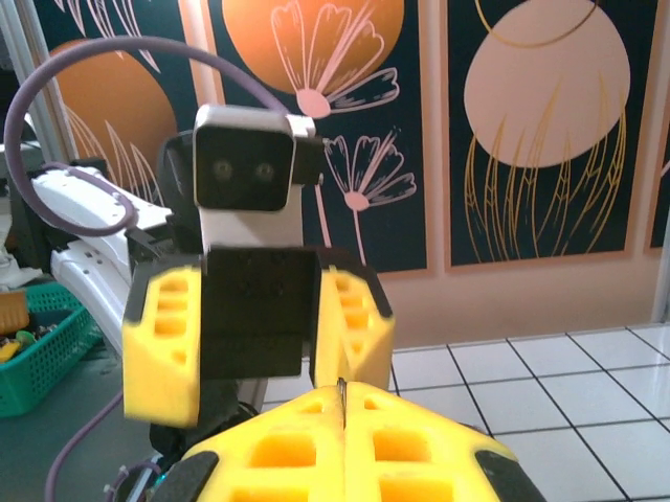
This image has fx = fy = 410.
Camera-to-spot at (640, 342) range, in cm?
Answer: 64.6
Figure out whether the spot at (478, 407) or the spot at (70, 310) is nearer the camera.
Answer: spot at (478, 407)
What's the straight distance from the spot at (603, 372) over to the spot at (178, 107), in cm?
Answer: 75.0
